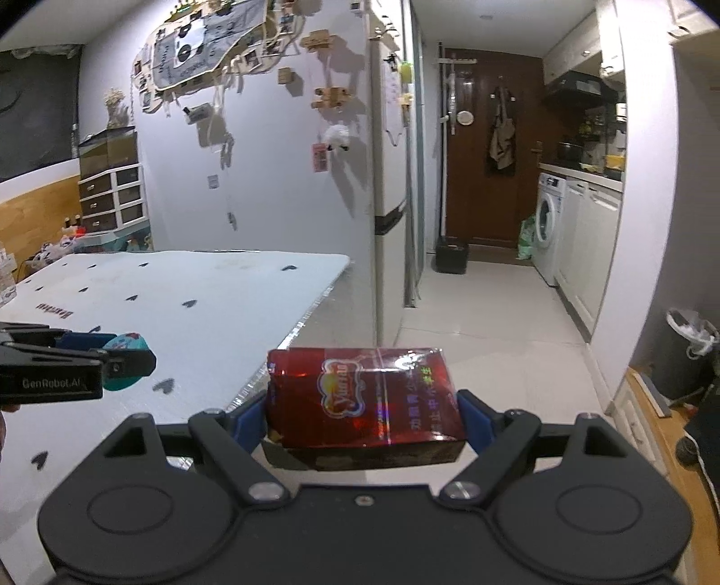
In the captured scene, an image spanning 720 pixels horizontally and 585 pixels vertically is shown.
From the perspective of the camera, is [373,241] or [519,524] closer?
[519,524]

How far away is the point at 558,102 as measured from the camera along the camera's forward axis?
2.21m

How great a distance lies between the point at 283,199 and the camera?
118.9cm

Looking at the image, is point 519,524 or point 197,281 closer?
point 519,524

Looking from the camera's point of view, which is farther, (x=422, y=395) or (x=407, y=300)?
(x=407, y=300)

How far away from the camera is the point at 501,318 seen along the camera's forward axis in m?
1.93

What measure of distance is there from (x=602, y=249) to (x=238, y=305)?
1.73 m

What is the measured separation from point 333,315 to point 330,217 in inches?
29.23

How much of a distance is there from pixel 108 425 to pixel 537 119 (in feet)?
11.23

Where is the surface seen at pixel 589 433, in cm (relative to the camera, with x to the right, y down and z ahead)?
(6.2, 3.4, 7.5)

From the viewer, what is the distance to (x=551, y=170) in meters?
2.21

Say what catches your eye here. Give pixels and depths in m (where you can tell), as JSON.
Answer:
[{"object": "red cigarette pack", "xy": [364, 401], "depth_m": 0.123}, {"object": "lined trash bin", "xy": [686, 356]}, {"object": "tiled floor", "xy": [486, 324], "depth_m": 1.881}]

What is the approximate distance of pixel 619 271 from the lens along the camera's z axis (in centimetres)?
118.8

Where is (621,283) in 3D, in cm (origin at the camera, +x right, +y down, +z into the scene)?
(111.8, -13.1, 116.5)

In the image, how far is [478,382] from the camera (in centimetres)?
143.7

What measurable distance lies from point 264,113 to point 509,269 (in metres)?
2.28

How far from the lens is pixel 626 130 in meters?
0.99

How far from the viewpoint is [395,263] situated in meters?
1.53
